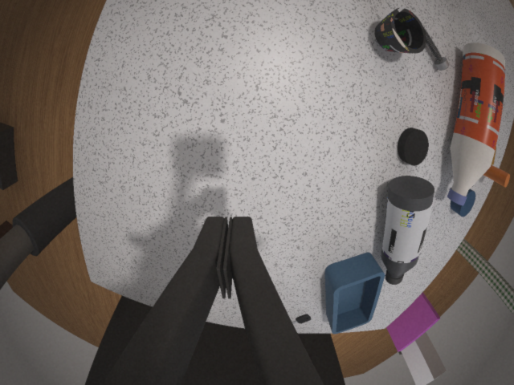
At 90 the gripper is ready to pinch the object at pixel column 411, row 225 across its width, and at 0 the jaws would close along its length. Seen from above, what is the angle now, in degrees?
About 76 degrees
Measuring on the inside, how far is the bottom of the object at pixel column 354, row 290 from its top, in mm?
About 35 millimeters
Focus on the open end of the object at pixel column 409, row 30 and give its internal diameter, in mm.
About 39 millimeters
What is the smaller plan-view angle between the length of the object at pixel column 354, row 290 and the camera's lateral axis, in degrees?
About 76 degrees
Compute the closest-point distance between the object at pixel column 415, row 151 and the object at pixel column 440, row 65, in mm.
About 86 millimeters
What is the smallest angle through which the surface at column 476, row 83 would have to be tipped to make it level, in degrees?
About 77 degrees
